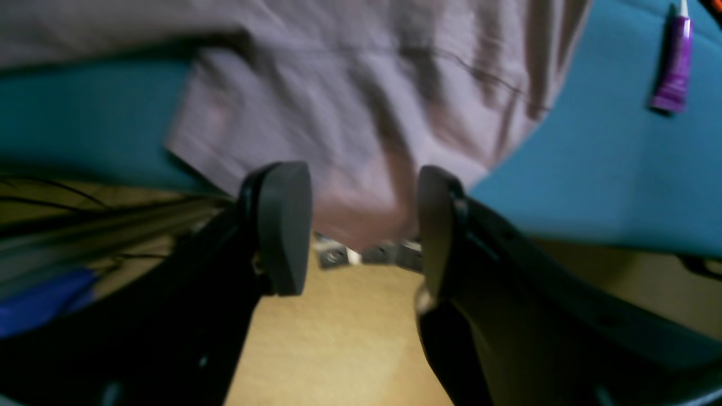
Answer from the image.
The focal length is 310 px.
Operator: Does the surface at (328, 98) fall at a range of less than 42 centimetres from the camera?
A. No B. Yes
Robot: B.
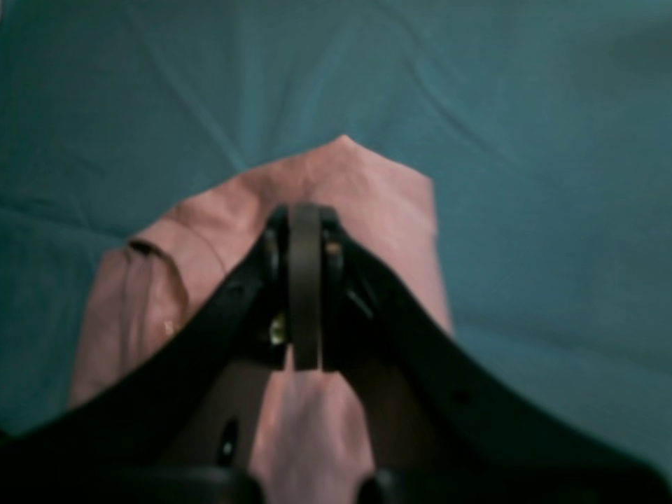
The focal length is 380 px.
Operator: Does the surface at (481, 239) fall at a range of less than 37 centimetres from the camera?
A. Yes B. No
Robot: A.
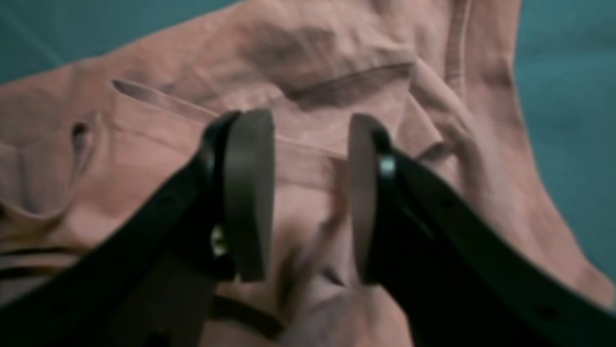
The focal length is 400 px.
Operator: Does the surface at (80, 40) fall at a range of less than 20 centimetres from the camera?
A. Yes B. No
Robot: B.
